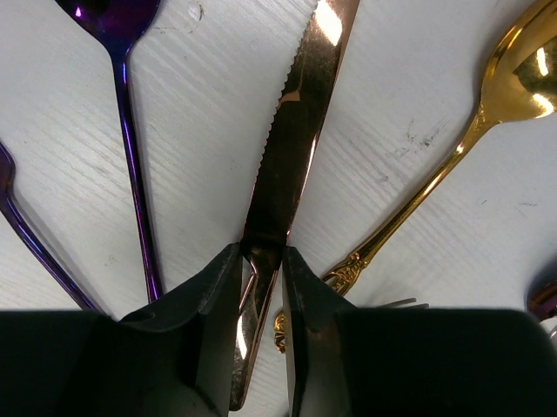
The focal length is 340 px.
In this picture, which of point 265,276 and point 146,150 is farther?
point 265,276

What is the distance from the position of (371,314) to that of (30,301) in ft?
0.567

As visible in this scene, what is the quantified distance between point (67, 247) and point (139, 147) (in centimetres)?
5.6

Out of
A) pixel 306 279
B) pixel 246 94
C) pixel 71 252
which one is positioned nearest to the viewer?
pixel 306 279

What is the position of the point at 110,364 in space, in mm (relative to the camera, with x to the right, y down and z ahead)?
(-17, 16, 36)

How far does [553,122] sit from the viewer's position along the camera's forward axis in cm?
13.4

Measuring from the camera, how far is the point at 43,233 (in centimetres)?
13.9

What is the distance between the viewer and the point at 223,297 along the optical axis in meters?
0.087

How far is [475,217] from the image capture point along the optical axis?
0.151 m

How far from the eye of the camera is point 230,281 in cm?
10.0

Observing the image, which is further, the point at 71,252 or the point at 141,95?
the point at 71,252

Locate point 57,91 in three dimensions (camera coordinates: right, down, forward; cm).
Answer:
(-7.5, -4.3, 11.7)

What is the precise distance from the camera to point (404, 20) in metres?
0.115

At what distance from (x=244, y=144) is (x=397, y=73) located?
62 millimetres

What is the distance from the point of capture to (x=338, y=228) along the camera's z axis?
14.8 centimetres

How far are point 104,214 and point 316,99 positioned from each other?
0.312ft

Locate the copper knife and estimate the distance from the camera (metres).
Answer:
(287, 157), 0.130 metres

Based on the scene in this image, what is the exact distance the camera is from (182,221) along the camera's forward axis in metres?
0.141
